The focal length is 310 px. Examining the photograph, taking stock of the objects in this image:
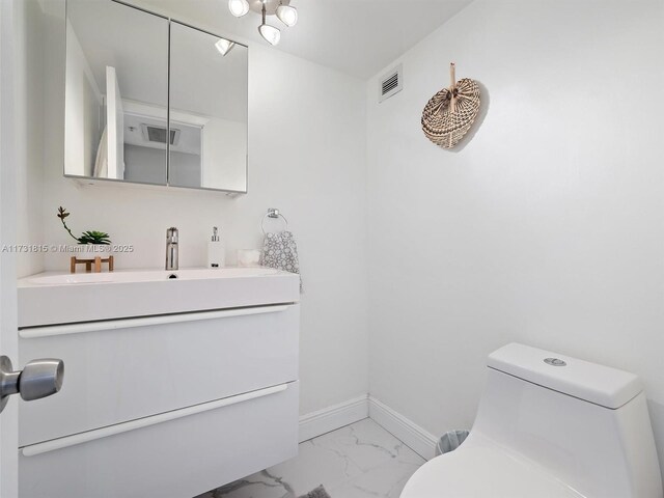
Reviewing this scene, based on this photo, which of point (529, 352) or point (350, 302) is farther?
point (350, 302)

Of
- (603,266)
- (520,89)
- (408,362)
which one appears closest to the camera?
(603,266)

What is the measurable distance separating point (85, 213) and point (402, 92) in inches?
67.2

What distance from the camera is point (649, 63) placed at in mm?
931

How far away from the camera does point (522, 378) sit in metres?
1.02

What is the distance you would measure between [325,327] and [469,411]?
2.82 feet

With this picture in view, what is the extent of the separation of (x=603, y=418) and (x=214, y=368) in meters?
1.19

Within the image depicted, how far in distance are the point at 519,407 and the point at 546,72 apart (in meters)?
1.22

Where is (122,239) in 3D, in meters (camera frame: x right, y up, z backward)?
(-0.93, 0.04, -1.37)

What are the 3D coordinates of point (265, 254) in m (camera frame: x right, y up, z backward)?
(-0.35, -0.03, -1.63)

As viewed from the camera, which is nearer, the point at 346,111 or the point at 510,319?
the point at 510,319

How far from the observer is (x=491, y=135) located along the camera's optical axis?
135 centimetres

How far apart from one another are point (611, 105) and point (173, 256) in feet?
5.74

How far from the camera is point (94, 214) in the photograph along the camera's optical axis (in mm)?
1323

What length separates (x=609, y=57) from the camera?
1.01 metres

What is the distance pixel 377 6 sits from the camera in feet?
4.74

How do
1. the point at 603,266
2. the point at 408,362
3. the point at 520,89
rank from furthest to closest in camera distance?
the point at 408,362 > the point at 520,89 > the point at 603,266

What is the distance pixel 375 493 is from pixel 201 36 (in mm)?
2251

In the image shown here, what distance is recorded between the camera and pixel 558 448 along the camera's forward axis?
92 cm

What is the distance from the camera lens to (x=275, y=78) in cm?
174

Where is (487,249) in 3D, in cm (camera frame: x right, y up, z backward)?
(69, 0, -137)

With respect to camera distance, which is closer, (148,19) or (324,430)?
(148,19)

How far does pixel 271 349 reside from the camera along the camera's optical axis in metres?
1.22
